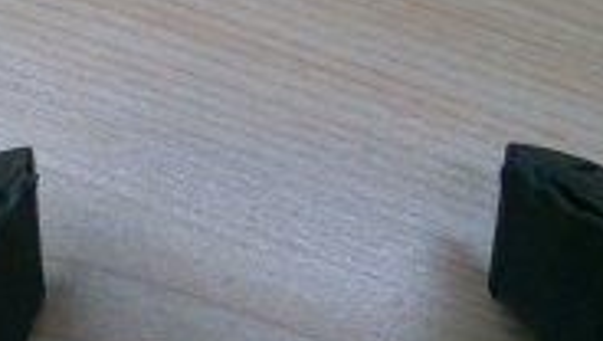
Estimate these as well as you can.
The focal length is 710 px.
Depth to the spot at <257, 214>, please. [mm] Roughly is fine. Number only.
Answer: 113
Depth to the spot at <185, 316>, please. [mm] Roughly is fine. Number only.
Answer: 104
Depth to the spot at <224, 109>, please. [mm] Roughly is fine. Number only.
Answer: 121
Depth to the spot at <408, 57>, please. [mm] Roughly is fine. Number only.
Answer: 131
